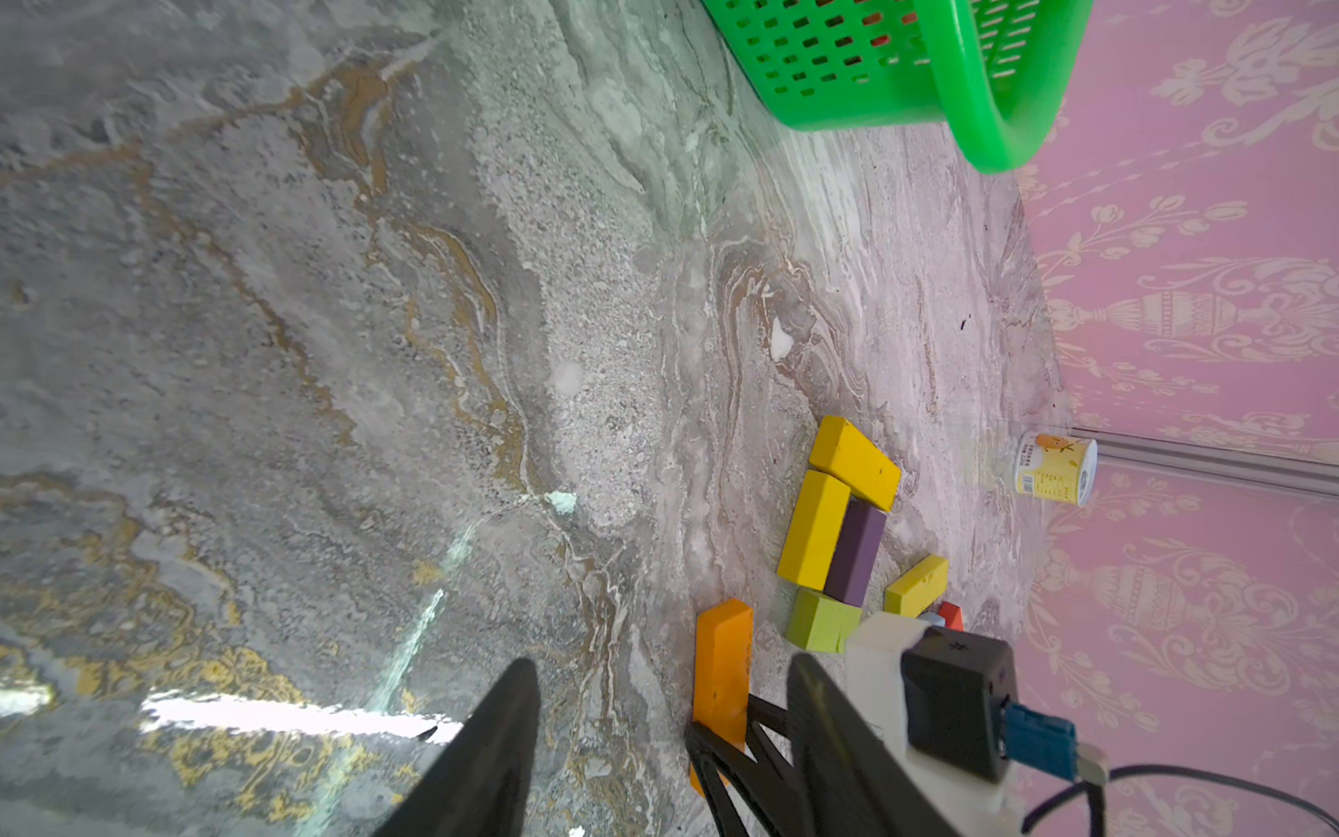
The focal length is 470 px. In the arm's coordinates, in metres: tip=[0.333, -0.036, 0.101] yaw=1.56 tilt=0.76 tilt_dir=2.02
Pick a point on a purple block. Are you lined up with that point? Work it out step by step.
Purple block: pixel (854, 554)
Spot straight below the gripper: (497, 537)
Gap right in the picture ≈ 0.225 m
Gap up in the picture ≈ -0.069 m
Picture right, in the arm's axes = (cos(yaw), sin(yaw)) = (cos(1.56), sin(1.56)) = (0.011, 1.000)
Picture up, in the arm's axes = (-sin(yaw), cos(yaw)) = (-1.000, 0.011)
Move = gap right × picture right + gap up × picture up = 0.225 × (0.011, 1.000) + (-0.069) × (-1.000, 0.011) = (0.071, 0.224) m
Goal = tip + move = (0.333, -0.036) + (0.071, 0.224) = (0.404, 0.188) m
Length of the move = √(0.071² + 0.224²) = 0.235 m
Lined up (within 0.02 m)? 0.235 ≥ 0.02, so no
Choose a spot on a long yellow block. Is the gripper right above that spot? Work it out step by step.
Long yellow block: pixel (816, 529)
Spot straight below the gripper: (497, 537)
Gap right in the picture ≈ 0.174 m
Gap up in the picture ≈ -0.039 m
Picture right, in the arm's axes = (cos(yaw), sin(yaw)) = (cos(1.56), sin(1.56)) = (0.011, 1.000)
Picture up, in the arm's axes = (-sin(yaw), cos(yaw)) = (-1.000, 0.011)
Move = gap right × picture right + gap up × picture up = 0.174 × (0.011, 1.000) + (-0.039) × (-1.000, 0.011) = (0.041, 0.174) m
Goal = tip + move = (0.333, -0.036) + (0.041, 0.174) = (0.374, 0.138) m
Length of the move = √(0.041² + 0.174²) = 0.179 m
Lined up (within 0.02 m)? 0.179 ≥ 0.02, so no
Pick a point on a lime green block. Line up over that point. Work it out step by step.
Lime green block: pixel (821, 620)
Spot straight below the gripper: (497, 537)
Gap right in the picture ≈ 0.186 m
Gap up in the picture ≈ -0.096 m
Picture right, in the arm's axes = (cos(yaw), sin(yaw)) = (cos(1.56), sin(1.56)) = (0.011, 1.000)
Picture up, in the arm's axes = (-sin(yaw), cos(yaw)) = (-1.000, 0.011)
Move = gap right × picture right + gap up × picture up = 0.186 × (0.011, 1.000) + (-0.096) × (-1.000, 0.011) = (0.098, 0.185) m
Goal = tip + move = (0.333, -0.036) + (0.098, 0.185) = (0.431, 0.149) m
Length of the move = √(0.098² + 0.185²) = 0.209 m
Lined up before moving (within 0.02 m)? 0.209 ≥ 0.02, so no
